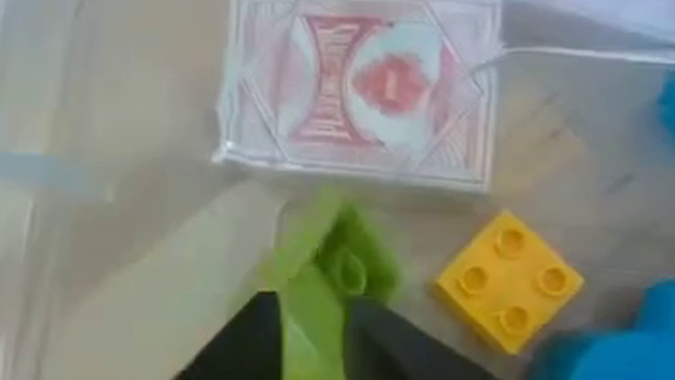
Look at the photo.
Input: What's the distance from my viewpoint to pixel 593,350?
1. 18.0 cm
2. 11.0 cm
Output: 1. 18.0 cm
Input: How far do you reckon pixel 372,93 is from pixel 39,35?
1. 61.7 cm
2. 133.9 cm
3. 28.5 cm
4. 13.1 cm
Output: 4. 13.1 cm
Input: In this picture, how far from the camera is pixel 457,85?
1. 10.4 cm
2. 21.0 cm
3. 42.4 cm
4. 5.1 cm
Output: 2. 21.0 cm
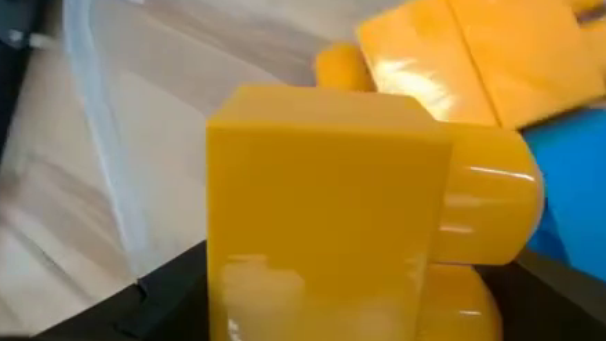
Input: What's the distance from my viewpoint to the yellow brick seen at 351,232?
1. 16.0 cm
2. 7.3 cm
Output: 2. 7.3 cm
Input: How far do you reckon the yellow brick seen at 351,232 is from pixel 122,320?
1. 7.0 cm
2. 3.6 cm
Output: 2. 3.6 cm
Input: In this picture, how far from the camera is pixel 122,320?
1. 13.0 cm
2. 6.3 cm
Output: 2. 6.3 cm
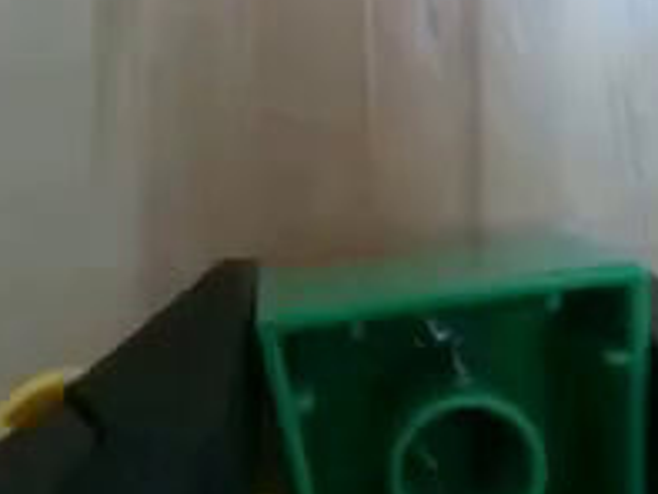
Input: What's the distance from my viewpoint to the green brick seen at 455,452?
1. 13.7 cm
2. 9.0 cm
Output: 2. 9.0 cm
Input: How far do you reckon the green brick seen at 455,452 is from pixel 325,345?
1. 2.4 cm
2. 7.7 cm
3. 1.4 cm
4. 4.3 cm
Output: 3. 1.4 cm
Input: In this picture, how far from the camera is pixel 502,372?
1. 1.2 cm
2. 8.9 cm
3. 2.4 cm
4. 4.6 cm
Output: 2. 8.9 cm
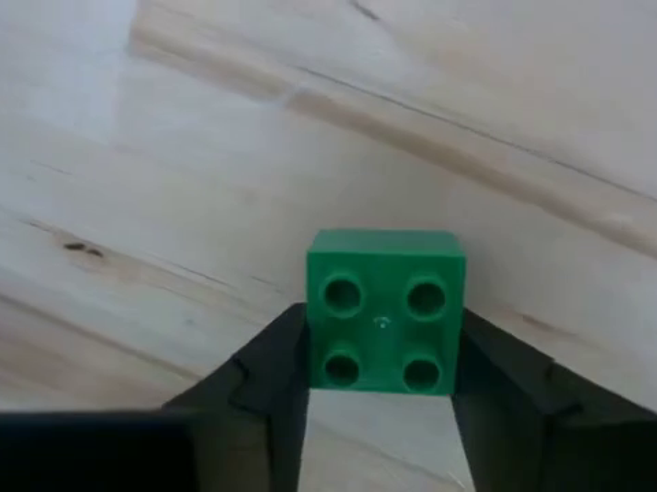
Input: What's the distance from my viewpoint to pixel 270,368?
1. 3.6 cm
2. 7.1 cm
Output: 2. 7.1 cm
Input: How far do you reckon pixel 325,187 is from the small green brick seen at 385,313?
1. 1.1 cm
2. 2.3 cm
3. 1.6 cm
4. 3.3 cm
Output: 4. 3.3 cm
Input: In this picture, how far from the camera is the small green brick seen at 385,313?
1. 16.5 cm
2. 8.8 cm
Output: 2. 8.8 cm
